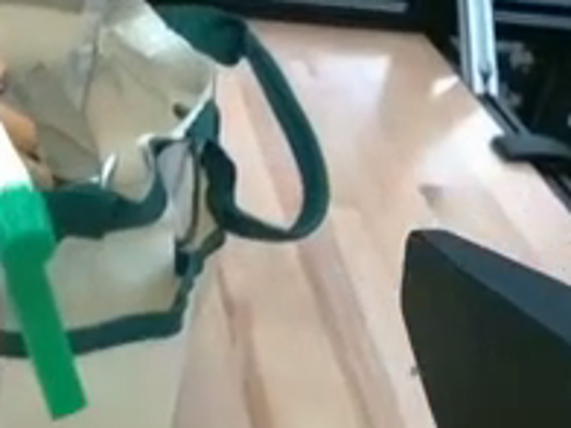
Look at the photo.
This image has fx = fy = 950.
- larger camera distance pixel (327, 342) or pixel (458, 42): pixel (458, 42)
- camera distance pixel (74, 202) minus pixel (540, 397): 169 millimeters
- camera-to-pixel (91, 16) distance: 391 millimeters
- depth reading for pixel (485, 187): 627 millimeters
